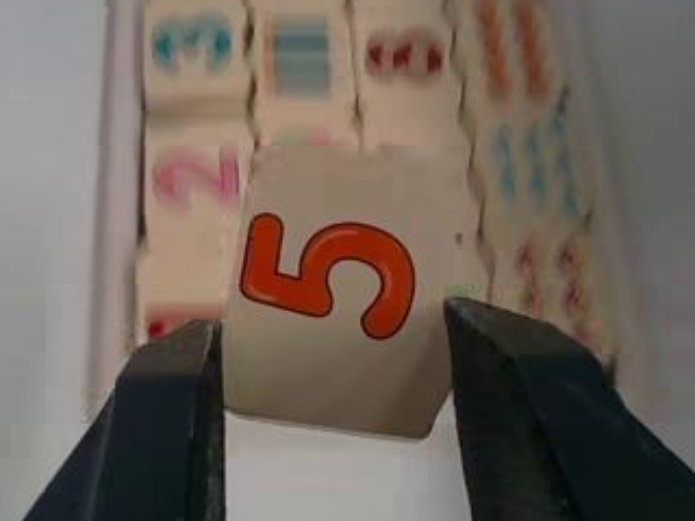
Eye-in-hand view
Question: Identify whichever of pixel (617, 348) and pixel (148, 452) lies farther from the camera. Reply in plain English.
Answer: As for pixel (617, 348) and pixel (148, 452), the farther away is pixel (617, 348).

Question: Identify whichever of pixel (183, 185) and pixel (253, 352) lies farther from the camera. Reply in plain English.
Answer: As for pixel (183, 185) and pixel (253, 352), the farther away is pixel (183, 185).

Question: How far is pixel (685, 270) from pixel (148, 452) (cm)? Reply in plain English.
Answer: Pixel (148, 452) lies at a distance from pixel (685, 270) of about 18.9 centimetres.

Question: Say the depth of pixel (233, 59). Use cm. Reply in plain English.
Answer: The depth of pixel (233, 59) is 22.3 centimetres.

Question: Where along the depth axis is pixel (685, 270), counting from the camera (cm)? Reply in plain English.
Answer: In camera coordinates, pixel (685, 270) has a depth of 22.7 centimetres.

Question: How distant is pixel (253, 352) from pixel (233, 59) (cm)? Reply in plain English.
Answer: The 3D distance between pixel (233, 59) and pixel (253, 352) comes to 13.9 centimetres.

Question: What distance separates pixel (654, 90) from the camera (cm)? Reply in plain English.
Answer: From the viewpoint of this photo, pixel (654, 90) is 24.6 centimetres away.

Question: Give the 3D distance separating pixel (654, 90) and pixel (183, 185). Use cm. Reply in plain English.
Answer: A string stretched from pixel (654, 90) to pixel (183, 185) would measure 13.4 centimetres.

